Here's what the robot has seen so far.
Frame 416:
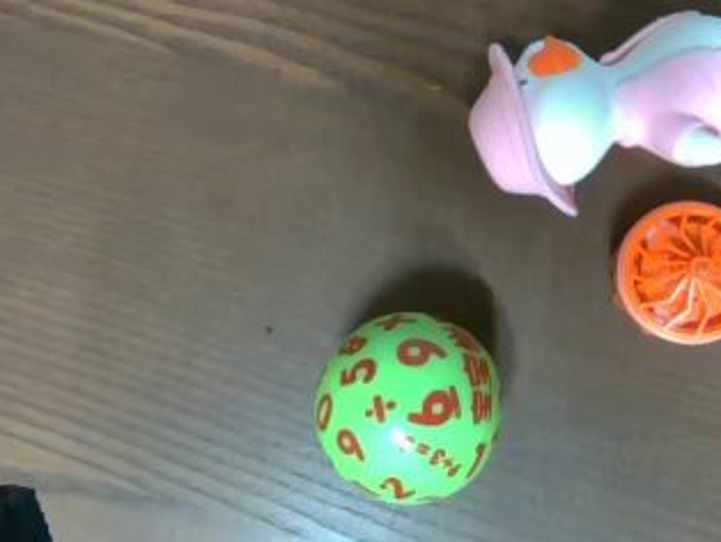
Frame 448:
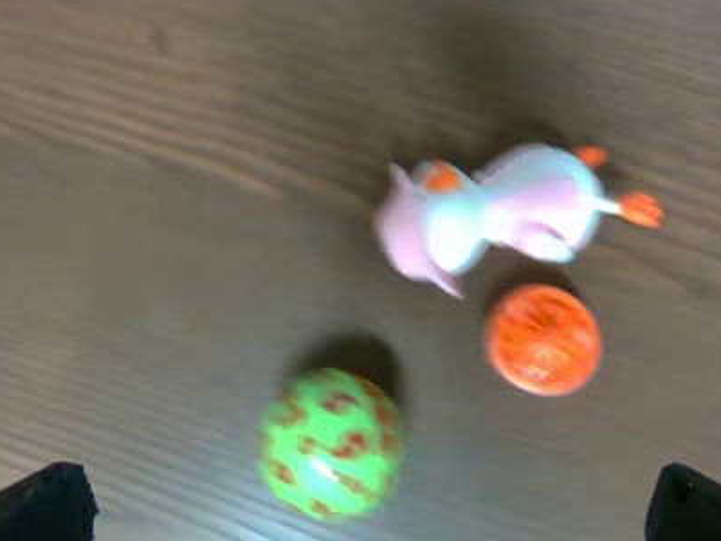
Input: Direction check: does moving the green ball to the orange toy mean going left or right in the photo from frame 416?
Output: right
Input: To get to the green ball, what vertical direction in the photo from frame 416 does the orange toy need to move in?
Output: down
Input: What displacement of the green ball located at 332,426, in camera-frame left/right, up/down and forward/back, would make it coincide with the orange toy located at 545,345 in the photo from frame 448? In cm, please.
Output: right: 10.0, up: 3.0 and forward: 3.9
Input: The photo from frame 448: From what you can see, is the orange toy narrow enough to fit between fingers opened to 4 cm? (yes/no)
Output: no
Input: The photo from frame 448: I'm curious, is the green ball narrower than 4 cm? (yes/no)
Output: no
